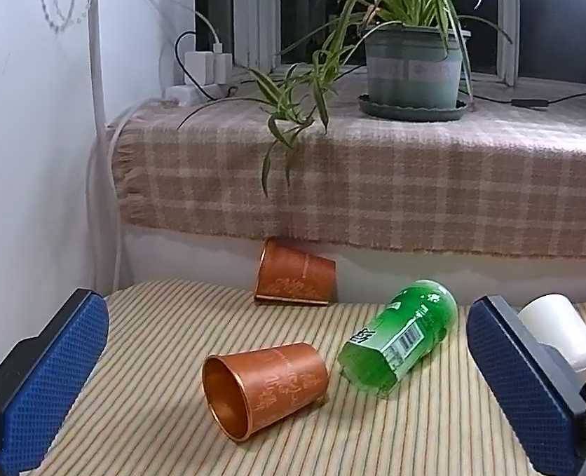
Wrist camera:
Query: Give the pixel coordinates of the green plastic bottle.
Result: [399, 337]
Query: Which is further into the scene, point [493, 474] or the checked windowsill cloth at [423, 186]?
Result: The checked windowsill cloth at [423, 186].
